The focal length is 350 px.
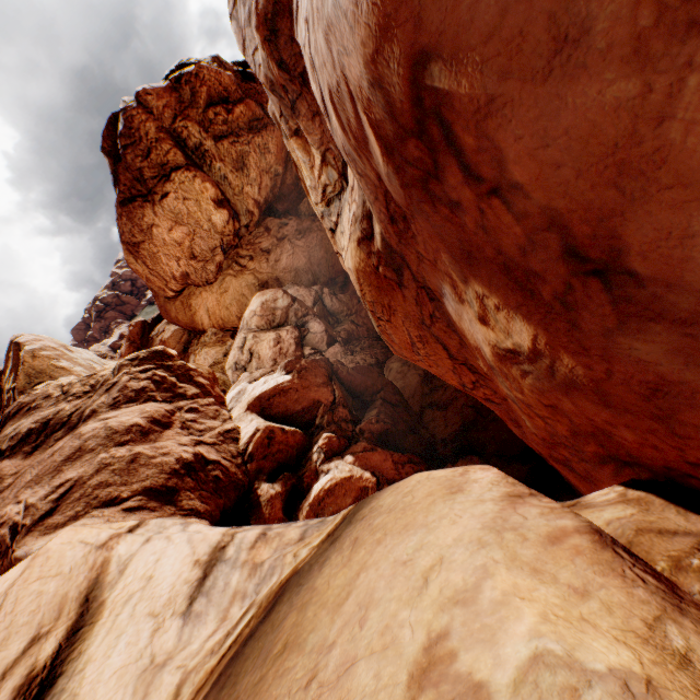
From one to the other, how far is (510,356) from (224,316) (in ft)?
122

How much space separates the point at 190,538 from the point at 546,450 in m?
7.54

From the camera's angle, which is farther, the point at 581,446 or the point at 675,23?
the point at 581,446

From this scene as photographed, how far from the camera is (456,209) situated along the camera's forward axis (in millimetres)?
5098

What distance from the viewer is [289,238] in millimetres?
39438

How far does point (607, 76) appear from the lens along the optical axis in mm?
2494

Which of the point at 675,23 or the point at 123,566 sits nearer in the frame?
the point at 675,23

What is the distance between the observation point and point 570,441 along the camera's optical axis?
22.1 feet

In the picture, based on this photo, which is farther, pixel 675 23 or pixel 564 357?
pixel 564 357

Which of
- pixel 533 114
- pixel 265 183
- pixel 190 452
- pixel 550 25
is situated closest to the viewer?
pixel 550 25

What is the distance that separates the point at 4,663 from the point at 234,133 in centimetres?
3492

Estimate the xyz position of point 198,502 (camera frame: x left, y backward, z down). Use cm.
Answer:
(646, -1492, 651)

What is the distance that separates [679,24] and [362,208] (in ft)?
27.6

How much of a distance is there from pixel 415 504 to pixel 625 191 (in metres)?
3.24

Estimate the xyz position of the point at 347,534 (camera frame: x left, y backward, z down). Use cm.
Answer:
(2, -320, 168)

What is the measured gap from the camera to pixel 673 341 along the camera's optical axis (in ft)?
12.0

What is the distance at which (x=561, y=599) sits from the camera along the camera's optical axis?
166cm

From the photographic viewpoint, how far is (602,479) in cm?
671

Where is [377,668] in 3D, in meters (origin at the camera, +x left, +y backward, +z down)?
(-0.13, -1.66, 1.51)

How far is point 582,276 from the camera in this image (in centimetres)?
420

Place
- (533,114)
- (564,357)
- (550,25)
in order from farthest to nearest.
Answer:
1. (564,357)
2. (533,114)
3. (550,25)

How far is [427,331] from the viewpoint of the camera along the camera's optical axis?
10.0 meters

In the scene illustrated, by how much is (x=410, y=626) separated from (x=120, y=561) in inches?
168
